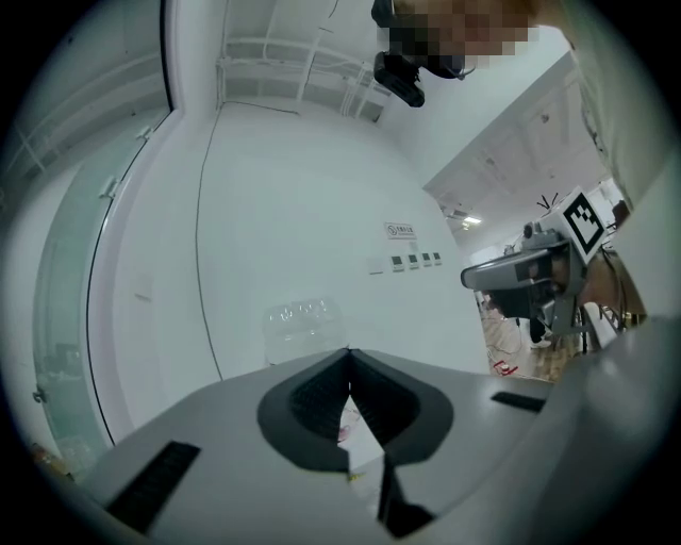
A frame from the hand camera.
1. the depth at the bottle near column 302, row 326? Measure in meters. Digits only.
0.381
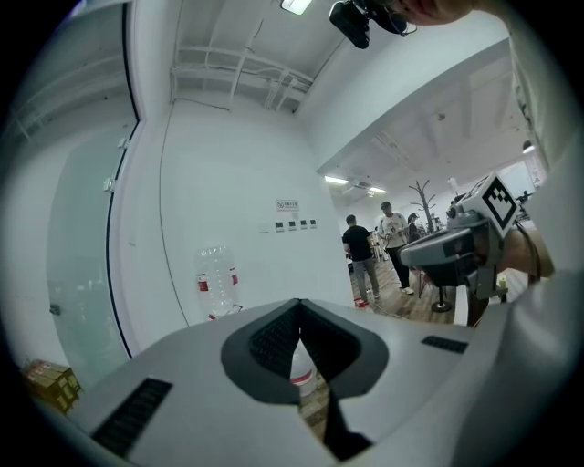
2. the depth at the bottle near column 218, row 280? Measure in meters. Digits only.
0.717
